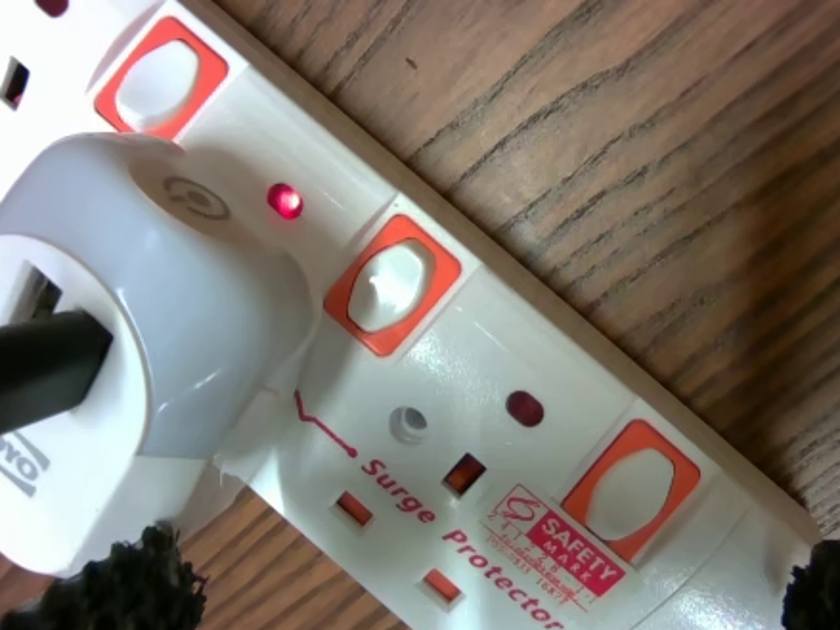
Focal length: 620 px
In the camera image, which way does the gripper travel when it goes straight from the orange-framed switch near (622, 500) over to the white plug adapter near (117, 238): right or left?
left
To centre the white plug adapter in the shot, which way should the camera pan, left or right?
left
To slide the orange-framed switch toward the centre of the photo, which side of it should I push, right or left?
right
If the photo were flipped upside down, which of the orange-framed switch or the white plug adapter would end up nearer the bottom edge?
the white plug adapter
